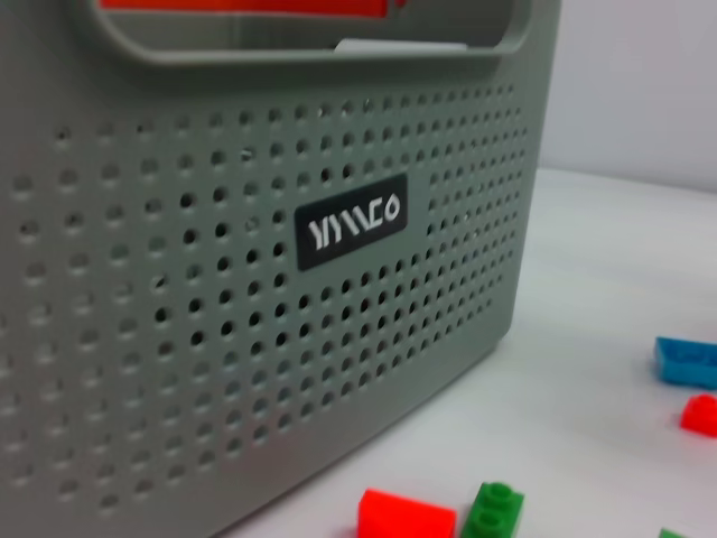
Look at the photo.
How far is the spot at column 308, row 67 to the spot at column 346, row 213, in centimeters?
5.3 centimeters
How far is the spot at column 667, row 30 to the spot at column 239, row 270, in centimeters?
72.6 centimeters
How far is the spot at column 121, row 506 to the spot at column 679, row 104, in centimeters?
76.3 centimeters
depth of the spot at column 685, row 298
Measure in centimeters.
45.8 centimeters
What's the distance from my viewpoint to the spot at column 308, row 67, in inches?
7.6 inches
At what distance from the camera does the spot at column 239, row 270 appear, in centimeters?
20.1 centimeters
